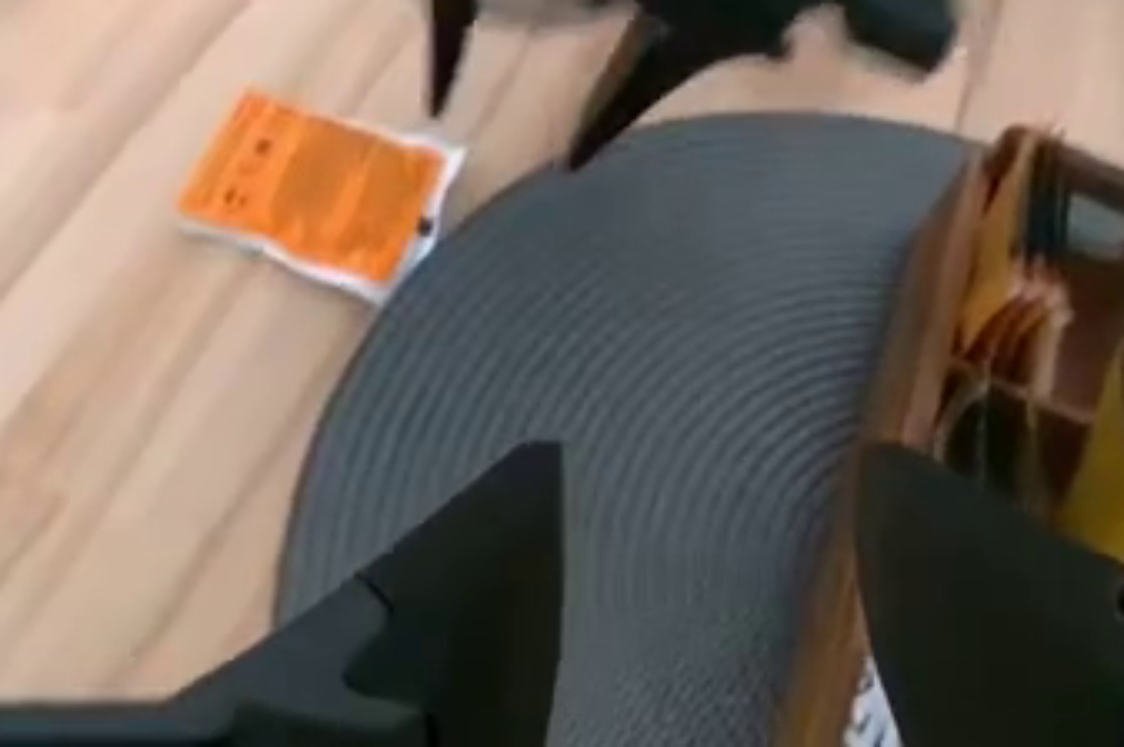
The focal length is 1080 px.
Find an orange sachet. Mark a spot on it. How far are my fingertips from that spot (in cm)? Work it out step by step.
Where the fingertips would meet: pixel (716, 499), depth ≈ 11.0 cm
Orange sachet: pixel (315, 198), depth ≈ 34.0 cm
Forward = object depth - fingertip depth = 34.0 - 11.0 = 23.0 cm
Right of the fingertips ≈ -10.5 cm
Down from the fingertips ≈ -5.4 cm
Straight-line distance = √(forward² + right² + down²) = √(23.0² + (-10.5)² + (-5.4)²) = 25.9 cm
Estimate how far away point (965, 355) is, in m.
0.30
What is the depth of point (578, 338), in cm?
33.5
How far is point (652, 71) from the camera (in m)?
0.29
